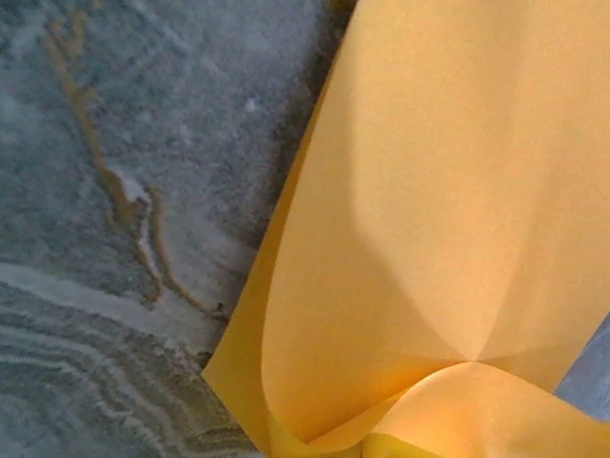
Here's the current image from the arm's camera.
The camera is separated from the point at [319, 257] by 63 mm.
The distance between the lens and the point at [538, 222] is 85 mm.
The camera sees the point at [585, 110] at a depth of 77 mm.
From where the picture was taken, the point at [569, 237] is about 92 mm away.
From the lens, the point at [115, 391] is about 57 mm away.
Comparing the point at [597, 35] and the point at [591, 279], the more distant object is the point at [591, 279].
